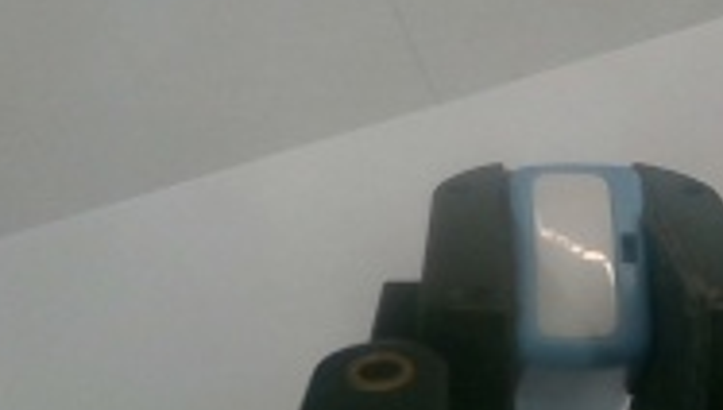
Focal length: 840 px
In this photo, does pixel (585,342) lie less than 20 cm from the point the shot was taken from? yes
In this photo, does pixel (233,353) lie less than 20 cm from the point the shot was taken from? yes
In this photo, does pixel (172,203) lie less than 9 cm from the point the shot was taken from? no
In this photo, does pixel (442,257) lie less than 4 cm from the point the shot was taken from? no
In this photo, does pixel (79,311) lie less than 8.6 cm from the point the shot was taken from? no
